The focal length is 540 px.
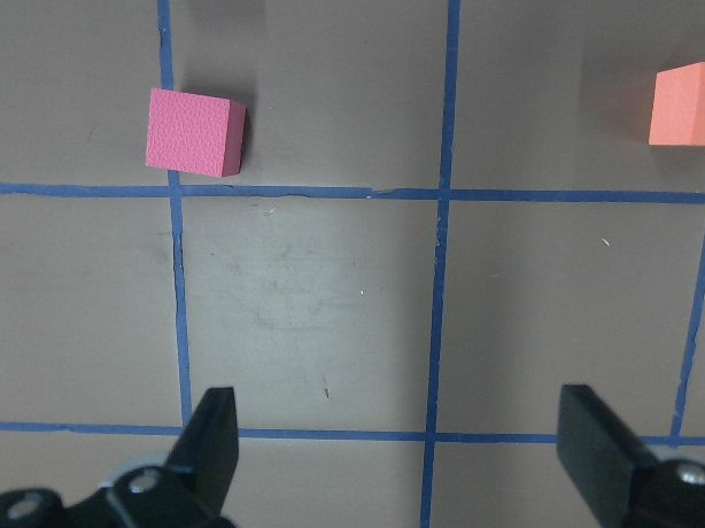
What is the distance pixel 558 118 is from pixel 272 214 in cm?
26.5

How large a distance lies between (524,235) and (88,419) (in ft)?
1.51

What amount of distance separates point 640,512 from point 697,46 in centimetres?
49.1

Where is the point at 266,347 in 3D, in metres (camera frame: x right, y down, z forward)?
(-0.082, 0.080, 0.519)

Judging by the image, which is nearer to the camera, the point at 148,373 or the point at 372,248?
the point at 372,248

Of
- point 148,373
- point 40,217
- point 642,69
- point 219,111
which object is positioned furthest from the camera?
point 148,373

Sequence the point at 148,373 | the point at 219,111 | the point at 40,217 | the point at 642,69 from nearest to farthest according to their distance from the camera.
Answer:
the point at 219,111, the point at 642,69, the point at 40,217, the point at 148,373

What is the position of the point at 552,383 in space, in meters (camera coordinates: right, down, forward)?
(0.195, 0.117, 0.520)

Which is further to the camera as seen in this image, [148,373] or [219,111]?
[148,373]

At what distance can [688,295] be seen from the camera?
1.626ft

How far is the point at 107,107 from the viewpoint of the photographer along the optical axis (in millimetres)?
469

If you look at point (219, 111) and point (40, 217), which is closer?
point (219, 111)

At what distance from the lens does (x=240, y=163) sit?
478 millimetres

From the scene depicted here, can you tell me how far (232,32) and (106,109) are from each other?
13.0cm

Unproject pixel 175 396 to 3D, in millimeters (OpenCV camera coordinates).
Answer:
(-175, 131, 533)

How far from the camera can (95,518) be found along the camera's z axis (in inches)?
3.80

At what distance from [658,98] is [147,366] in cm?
52.5

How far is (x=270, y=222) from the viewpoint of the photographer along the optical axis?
0.49 meters

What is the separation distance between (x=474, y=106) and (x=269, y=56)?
18.1cm

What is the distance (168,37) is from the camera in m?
0.46

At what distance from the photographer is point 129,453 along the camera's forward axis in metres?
0.55

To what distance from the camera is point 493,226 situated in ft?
1.59

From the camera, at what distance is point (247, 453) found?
0.55 m
